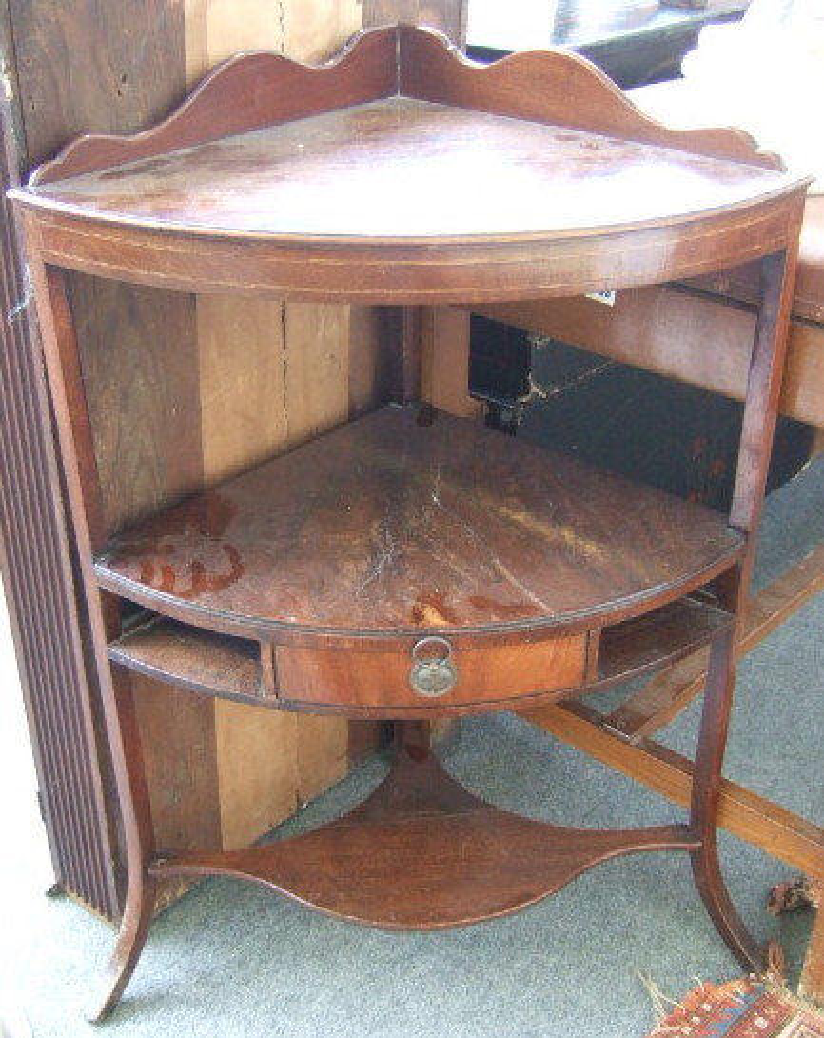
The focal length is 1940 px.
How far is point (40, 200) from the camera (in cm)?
157.5
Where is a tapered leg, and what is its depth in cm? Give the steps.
Position in the image: (134, 850)
Endpoints: (99, 1021), (126, 675)
Size in the image = sqrt((126 - 99)^2 + (1021 - 675)^2) = 347 px
Real size: about 34.6 cm
Distance = focal length * real size / size in the image = 1940 * 34.6 / 347 = 193.4 cm
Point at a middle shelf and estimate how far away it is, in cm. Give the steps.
Position in the image: (415, 572)
Endpoints: (101, 583), (741, 555)
Size in the image = sqrt((741 - 101)^2 + (583 - 555)^2) = 641 px
Real size: about 58.4 cm
Distance = focal length * real size / size in the image = 1940 * 58.4 / 641 = 176.7 cm
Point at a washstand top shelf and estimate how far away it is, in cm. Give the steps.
Position in the image: (410, 181)
Endpoints: (16, 193), (804, 181)
Size in the image = sqrt((804 - 16)^2 + (193 - 181)^2) = 788 px
Real size: about 66.6 cm
Distance = focal length * real size / size in the image = 1940 * 66.6 / 788 = 164.0 cm
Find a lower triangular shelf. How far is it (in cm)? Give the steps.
Position in the image: (427, 856)
Endpoints: (153, 867), (697, 840)
Size in the image = sqrt((697 - 153)^2 + (867 - 840)^2) = 545 px
Real size: about 55.6 cm
Distance = focal length * real size / size in the image = 1940 * 55.6 / 545 = 197.9 cm
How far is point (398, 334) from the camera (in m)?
2.08
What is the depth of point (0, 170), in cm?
167.0
